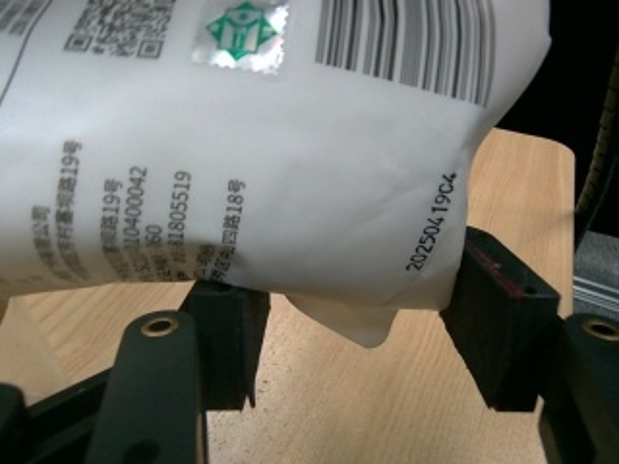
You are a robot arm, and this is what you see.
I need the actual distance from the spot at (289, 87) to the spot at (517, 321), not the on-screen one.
50mm
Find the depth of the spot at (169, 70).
60mm
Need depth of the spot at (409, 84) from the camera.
63mm
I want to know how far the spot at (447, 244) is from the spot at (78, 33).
67mm
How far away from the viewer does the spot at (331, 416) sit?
160mm
